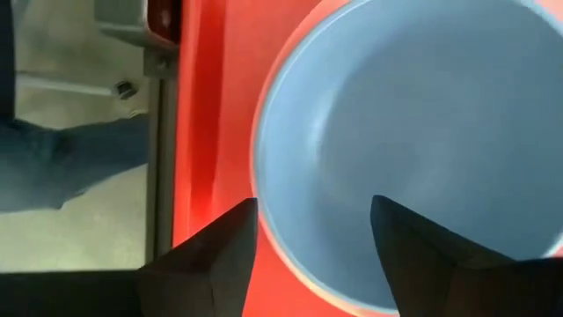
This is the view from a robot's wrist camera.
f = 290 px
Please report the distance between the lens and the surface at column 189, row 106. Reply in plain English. 16.6 centimeters, roughly.
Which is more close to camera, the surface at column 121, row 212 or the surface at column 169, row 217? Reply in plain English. Closer: the surface at column 169, row 217
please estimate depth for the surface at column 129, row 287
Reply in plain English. Its depth is about 3.4 centimeters.
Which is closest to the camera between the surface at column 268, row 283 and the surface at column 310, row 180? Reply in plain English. That's the surface at column 310, row 180.
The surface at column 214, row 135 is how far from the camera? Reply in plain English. Roughly 19.1 centimeters.
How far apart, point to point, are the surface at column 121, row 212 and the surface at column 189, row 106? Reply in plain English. Just about 104.9 centimeters.
